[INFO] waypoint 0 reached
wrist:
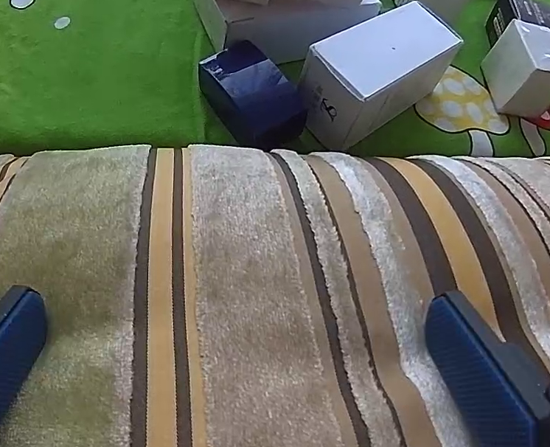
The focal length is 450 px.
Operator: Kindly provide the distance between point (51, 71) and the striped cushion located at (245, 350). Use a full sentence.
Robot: The estimated distance from the striped cushion located at (245, 350) to point (51, 71) is 183 mm.
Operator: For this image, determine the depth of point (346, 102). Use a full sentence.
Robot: From the viewpoint of this photo, point (346, 102) is 183 mm away.
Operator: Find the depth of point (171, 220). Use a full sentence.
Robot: From the viewpoint of this photo, point (171, 220) is 126 mm away.
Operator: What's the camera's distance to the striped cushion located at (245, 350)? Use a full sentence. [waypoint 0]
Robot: The camera's distance to the striped cushion located at (245, 350) comes out to 105 mm.
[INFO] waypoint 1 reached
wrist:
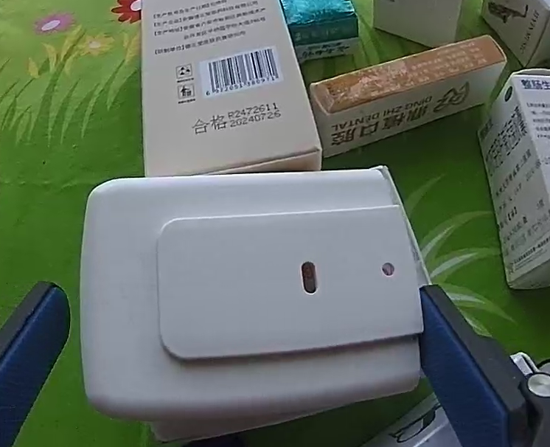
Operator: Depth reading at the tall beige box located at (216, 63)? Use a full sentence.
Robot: Relative to the camera, the tall beige box located at (216, 63) sits at a depth of 136 mm.
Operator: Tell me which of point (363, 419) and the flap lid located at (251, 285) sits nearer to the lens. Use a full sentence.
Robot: In this photo, of point (363, 419) and the flap lid located at (251, 285), the one closer to the camera is the flap lid located at (251, 285).
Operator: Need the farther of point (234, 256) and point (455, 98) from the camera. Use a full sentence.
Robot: Comparing how far point (234, 256) and point (455, 98) are from the camera, the farther is point (455, 98).
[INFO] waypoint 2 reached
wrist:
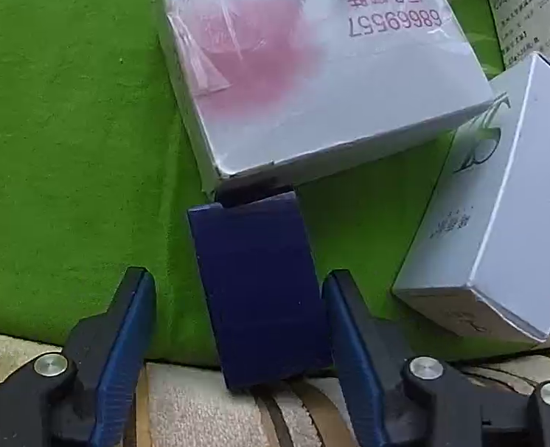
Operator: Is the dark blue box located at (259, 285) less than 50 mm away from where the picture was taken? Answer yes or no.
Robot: no
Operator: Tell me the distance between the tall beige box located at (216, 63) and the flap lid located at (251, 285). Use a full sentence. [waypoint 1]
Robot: Going straight from the tall beige box located at (216, 63) to the flap lid located at (251, 285) covers 73 mm.
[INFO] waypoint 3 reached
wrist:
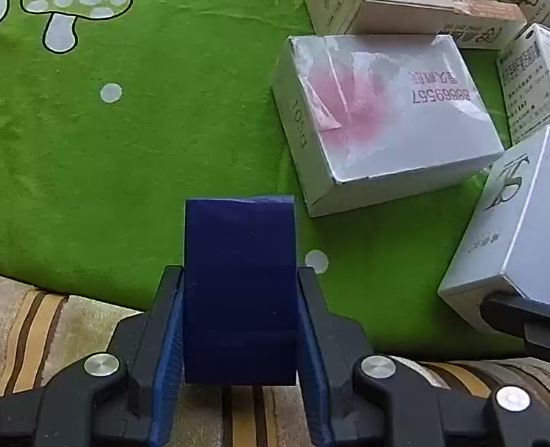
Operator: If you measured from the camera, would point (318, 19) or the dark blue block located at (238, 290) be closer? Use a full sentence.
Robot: Of point (318, 19) and the dark blue block located at (238, 290), the camera is closer to the dark blue block located at (238, 290).
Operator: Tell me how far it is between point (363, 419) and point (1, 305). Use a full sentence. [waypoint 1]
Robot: The direct distance between point (363, 419) and point (1, 305) works out to 147 mm.
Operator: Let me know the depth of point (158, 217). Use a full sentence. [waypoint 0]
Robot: Seen from the camera, point (158, 217) lies at a depth of 126 mm.
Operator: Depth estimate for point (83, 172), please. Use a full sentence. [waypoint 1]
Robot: The camera's distance to point (83, 172) comes out to 183 mm.
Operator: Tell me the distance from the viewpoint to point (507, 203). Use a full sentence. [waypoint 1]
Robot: The z-distance from the camera to point (507, 203) is 153 mm.
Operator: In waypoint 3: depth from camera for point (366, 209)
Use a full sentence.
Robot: Point (366, 209) appears at a camera distance of 196 mm.
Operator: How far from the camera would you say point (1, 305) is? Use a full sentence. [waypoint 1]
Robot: In camera coordinates, point (1, 305) has a depth of 163 mm.
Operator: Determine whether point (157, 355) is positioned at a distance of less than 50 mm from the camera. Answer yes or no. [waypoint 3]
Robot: no
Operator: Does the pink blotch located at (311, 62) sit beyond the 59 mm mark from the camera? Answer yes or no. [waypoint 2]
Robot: yes
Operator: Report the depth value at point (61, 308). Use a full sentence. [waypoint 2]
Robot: Point (61, 308) has a depth from the camera of 121 mm.
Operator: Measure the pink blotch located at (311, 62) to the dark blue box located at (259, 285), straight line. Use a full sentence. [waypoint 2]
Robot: The direct distance between the pink blotch located at (311, 62) and the dark blue box located at (259, 285) works out to 58 mm.
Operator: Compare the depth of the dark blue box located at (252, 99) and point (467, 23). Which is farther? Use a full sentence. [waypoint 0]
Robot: Looking at the dark blue box located at (252, 99) and point (467, 23), the one further back is point (467, 23).
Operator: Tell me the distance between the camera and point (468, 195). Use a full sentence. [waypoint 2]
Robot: The distance between the lens and point (468, 195) is 125 mm.
